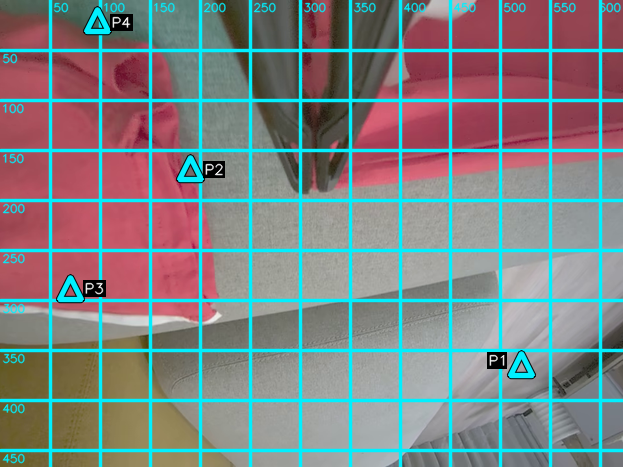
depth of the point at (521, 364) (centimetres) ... 205
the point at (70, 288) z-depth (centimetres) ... 17
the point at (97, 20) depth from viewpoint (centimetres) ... 12
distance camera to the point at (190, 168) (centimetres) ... 17
